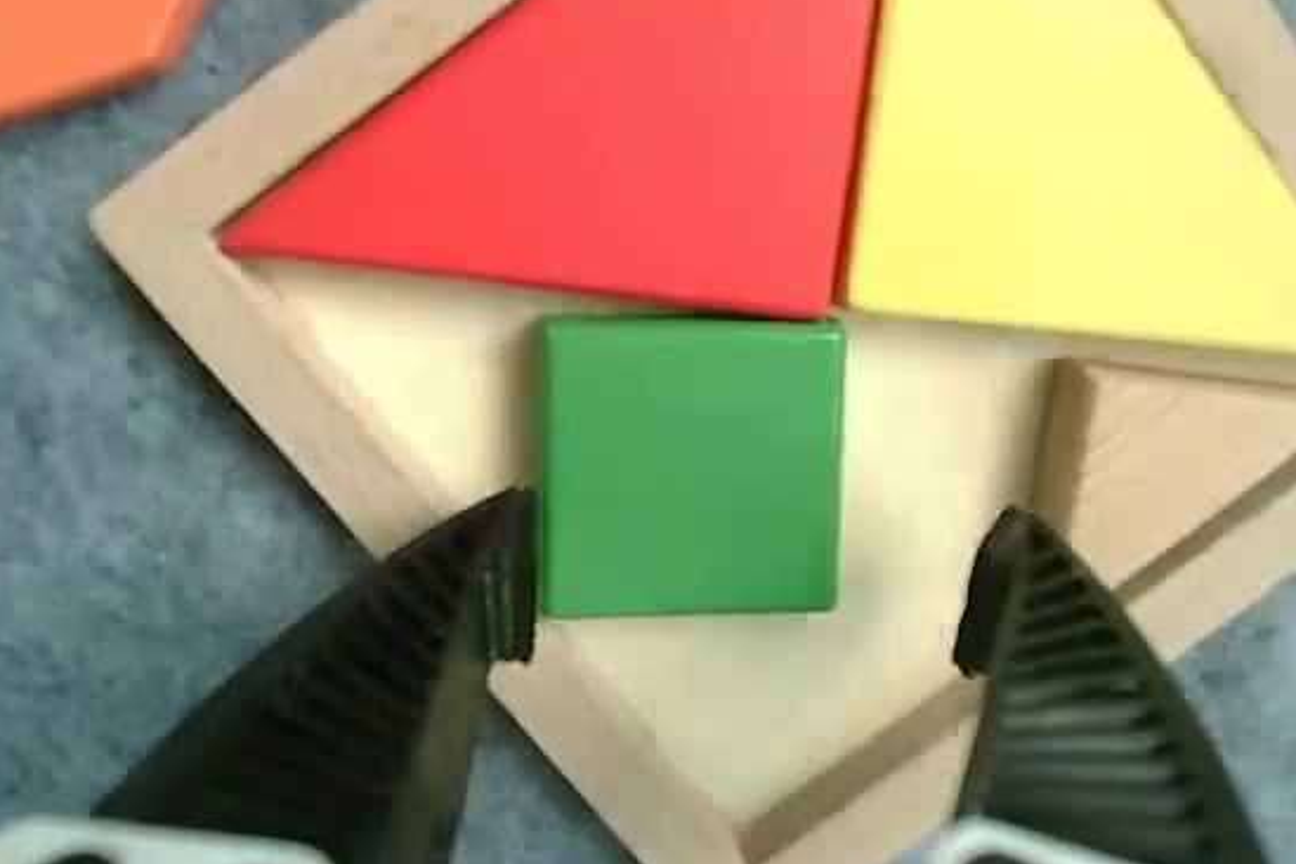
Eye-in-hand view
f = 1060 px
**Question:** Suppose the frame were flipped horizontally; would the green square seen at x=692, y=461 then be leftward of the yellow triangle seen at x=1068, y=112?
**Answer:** no

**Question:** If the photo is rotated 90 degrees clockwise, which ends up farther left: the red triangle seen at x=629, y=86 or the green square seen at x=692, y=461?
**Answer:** the green square

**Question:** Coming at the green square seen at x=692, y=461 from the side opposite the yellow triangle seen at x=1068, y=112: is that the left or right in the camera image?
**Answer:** left

